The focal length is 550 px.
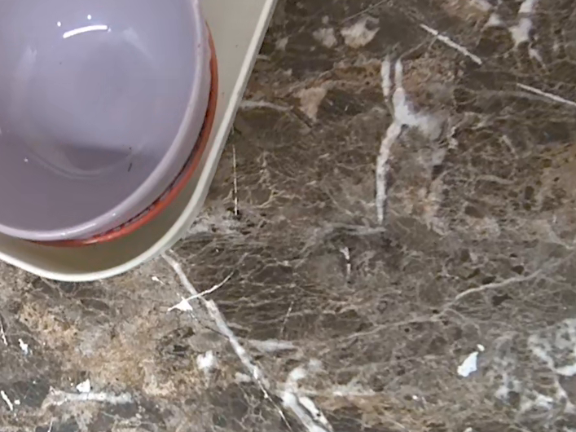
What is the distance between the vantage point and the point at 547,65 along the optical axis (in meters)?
0.284

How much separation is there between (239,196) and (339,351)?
0.080 metres

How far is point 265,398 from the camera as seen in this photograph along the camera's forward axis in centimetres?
25.9

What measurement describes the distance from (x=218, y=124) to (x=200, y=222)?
0.077 metres

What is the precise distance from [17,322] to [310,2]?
8.07 inches

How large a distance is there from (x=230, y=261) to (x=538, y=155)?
13.7 cm

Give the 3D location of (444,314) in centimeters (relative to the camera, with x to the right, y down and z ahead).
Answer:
(6.3, 4.1, 26.9)

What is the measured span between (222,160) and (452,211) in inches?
4.06

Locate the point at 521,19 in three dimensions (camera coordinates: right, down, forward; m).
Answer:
(0.095, -0.080, 0.286)

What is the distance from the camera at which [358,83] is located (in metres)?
0.277

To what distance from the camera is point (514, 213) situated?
27.6 centimetres

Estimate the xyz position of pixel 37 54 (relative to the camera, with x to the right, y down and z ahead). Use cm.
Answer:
(-10.8, -6.7, 22.4)

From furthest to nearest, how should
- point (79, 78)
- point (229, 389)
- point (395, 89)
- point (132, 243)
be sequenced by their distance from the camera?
point (395, 89) > point (229, 389) > point (79, 78) > point (132, 243)

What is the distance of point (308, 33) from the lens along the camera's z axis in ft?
0.913

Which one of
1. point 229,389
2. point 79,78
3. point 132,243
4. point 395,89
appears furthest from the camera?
point 395,89

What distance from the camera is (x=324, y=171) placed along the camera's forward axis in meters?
0.272

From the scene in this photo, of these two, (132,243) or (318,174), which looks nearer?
(132,243)

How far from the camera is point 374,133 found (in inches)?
10.85

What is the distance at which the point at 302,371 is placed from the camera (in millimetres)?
261

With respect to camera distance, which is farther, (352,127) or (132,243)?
(352,127)

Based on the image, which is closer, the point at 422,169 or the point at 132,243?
the point at 132,243

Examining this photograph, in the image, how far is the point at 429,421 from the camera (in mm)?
264

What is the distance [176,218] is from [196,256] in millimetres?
76
